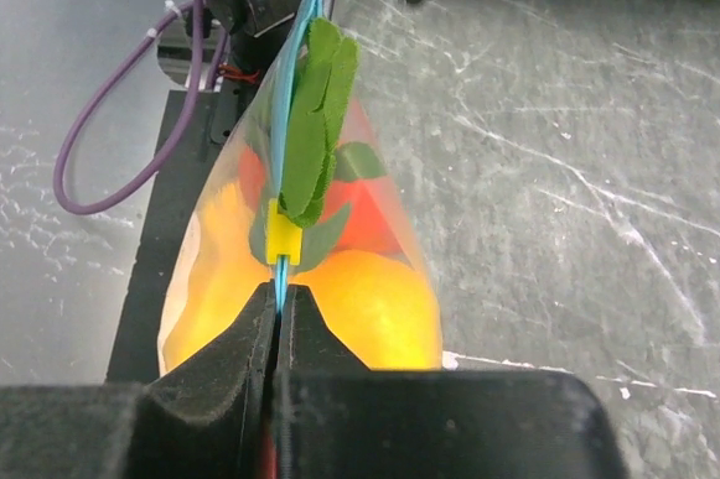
range to the small square yellow slider from gripper tips ... 28 mm
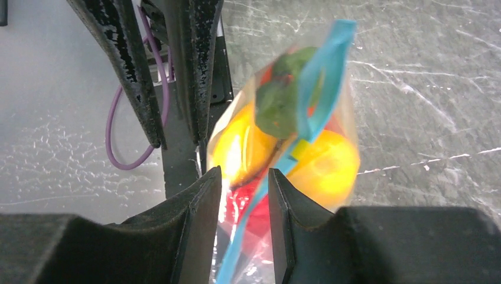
range to the bag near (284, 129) from gripper tips ... 62 mm
